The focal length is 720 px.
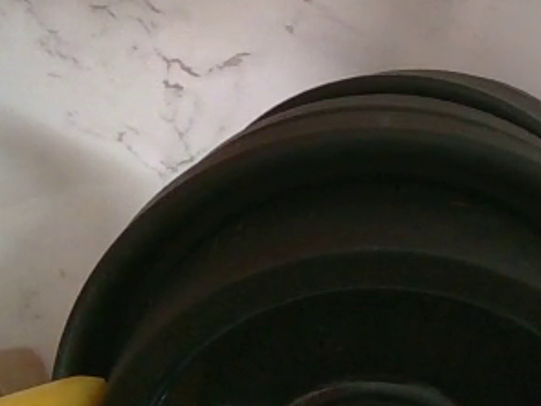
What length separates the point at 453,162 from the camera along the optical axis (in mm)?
86

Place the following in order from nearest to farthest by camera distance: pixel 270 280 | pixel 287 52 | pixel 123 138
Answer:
pixel 270 280
pixel 287 52
pixel 123 138

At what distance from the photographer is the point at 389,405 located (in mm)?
86

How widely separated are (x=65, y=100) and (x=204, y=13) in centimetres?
5.7

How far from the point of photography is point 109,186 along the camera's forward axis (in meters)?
0.24

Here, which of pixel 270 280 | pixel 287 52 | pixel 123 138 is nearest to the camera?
pixel 270 280

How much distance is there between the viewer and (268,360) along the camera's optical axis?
0.289 feet

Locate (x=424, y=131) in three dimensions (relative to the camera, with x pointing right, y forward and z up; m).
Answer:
(0.019, 0.087, 0.009)

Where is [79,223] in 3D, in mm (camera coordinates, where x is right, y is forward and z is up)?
(-61, 246, -6)

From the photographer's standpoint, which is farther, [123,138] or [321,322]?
[123,138]

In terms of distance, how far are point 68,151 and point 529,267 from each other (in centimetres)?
19.0

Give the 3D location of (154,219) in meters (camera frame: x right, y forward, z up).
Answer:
(-0.015, 0.100, -0.002)

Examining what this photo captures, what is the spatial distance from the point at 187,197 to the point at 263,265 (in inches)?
0.84

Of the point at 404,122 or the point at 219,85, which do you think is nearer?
the point at 404,122

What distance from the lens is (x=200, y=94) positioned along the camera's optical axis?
0.727ft

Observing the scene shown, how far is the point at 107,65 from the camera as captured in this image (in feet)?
0.76

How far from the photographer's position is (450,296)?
0.258ft

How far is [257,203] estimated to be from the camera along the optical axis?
0.10 meters

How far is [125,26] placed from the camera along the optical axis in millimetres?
228

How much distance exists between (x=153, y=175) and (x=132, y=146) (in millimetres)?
11

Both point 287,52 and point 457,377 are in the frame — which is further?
point 287,52

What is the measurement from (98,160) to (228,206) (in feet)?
0.50

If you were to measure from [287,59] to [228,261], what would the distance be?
132 millimetres
